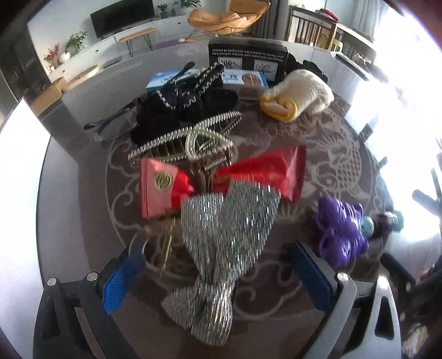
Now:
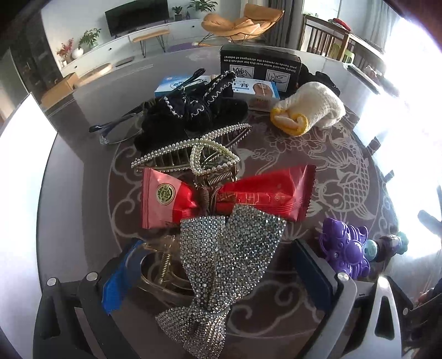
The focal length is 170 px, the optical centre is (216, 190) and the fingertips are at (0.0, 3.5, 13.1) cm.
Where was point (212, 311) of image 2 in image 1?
[217, 285]
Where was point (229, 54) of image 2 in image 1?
[217, 47]
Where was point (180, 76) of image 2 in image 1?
[170, 70]
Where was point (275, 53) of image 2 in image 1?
[262, 44]
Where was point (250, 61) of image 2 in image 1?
[238, 53]
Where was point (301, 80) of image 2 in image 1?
[288, 68]
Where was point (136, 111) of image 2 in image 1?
[130, 107]
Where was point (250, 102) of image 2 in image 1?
[240, 91]
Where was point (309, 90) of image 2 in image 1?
[296, 77]
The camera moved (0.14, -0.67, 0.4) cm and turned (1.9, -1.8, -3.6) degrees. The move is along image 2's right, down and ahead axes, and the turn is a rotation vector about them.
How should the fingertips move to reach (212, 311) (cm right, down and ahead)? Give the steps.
Match in image 1: (217, 285)
Lens distortion: too large to triangulate
Depth by eye: about 5.0 cm
Right of the camera: about -0.1 cm
Down from the camera: about 4.3 cm
Offset = (right, down, depth) - fingertips = (-0.1, 4.3, 5.0) - (0.0, 3.5, 13.1) = (-0.1, 0.8, -8.1) cm
Between the fingers? no
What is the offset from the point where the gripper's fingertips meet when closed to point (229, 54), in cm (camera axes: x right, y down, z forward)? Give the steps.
Match in image 1: (217, 47)
Lens distortion: too large to triangulate
Depth by eye: about 15.2 cm
Right of the camera: about 1.5 cm
Down from the camera: about -16.1 cm
Offset = (right, down, depth) - fingertips = (1.5, -16.1, 15.2) - (0.0, 3.5, 13.1) = (1.5, -19.6, 2.1) cm
Between the fingers? no
